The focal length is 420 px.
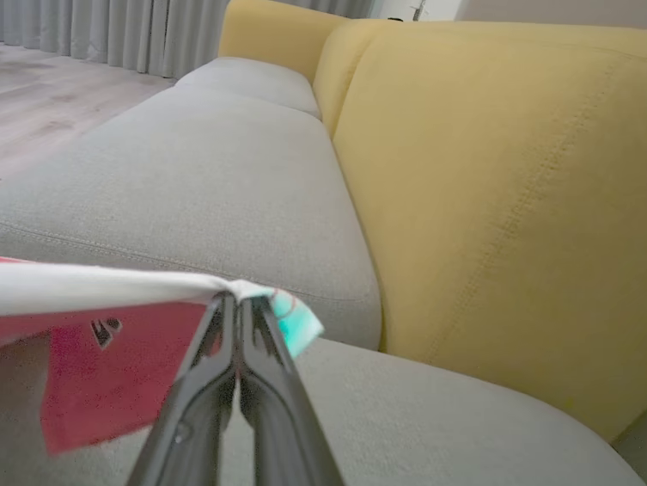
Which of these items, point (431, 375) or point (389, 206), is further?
point (389, 206)

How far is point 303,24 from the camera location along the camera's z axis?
2.478 metres

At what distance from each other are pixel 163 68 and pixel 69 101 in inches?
53.34

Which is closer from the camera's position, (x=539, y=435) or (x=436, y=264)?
(x=539, y=435)

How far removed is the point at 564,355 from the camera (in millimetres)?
505

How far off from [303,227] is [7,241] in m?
0.393

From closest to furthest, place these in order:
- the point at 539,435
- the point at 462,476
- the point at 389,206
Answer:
1. the point at 462,476
2. the point at 539,435
3. the point at 389,206

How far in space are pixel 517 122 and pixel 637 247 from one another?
0.160 m

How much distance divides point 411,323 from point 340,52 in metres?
1.475

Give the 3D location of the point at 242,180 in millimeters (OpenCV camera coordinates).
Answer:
(-133, -104, 699)

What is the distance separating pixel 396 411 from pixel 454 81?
48.8 cm

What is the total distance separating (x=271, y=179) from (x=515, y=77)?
377 mm

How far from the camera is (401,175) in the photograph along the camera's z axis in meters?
0.716

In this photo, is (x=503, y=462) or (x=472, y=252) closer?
(x=503, y=462)

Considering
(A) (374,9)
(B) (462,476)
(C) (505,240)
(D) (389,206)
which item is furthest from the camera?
(A) (374,9)

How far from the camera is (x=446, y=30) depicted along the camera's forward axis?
0.876 meters

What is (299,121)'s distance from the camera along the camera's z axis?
4.150 ft

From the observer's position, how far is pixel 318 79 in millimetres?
2184

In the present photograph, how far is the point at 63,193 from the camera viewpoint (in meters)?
0.508

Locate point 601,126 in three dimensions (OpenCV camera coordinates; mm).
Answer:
(236, -100, 422)

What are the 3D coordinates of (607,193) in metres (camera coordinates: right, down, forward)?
(0.247, -0.043, 0.432)

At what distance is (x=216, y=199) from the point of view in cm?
60.2

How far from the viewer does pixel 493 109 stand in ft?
1.708
